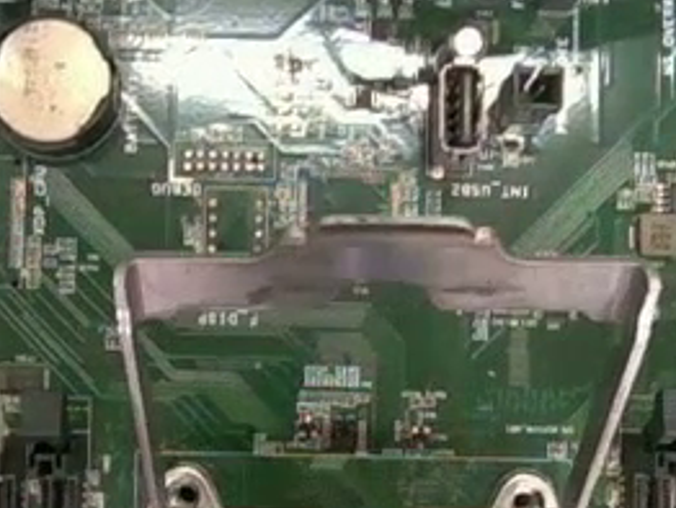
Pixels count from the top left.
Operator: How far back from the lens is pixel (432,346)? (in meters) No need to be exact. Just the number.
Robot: 0.17
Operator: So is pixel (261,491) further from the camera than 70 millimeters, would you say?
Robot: yes
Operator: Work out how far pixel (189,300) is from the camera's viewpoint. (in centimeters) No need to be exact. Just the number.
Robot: 12
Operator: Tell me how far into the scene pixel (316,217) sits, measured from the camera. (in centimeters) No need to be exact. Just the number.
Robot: 17
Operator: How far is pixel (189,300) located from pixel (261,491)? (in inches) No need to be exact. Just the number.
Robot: 2
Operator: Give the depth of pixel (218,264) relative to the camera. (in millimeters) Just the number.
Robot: 113
